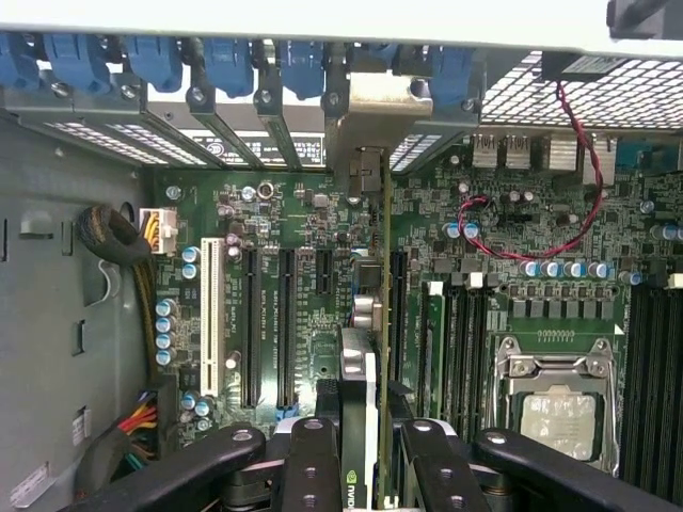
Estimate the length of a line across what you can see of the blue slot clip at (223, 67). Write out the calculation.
Actual size ≈ 1.2 cm
Edges: (205, 69), (251, 65)
Size in pixels = √((251 − 205)² + (69 − 65)²) = 46 px
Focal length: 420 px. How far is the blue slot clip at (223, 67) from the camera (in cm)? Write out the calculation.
Depth = focal length × actual size / size in pixels = 420 × 1.2 / 46 = 11.0 cm
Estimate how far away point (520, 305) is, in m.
0.24
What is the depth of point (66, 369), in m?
0.17
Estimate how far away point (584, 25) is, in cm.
8.7
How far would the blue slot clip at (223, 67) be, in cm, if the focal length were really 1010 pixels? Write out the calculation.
Depth = focal length × actual size / size in pixels = 1010 × 1.2 / 46 = 26.3 cm
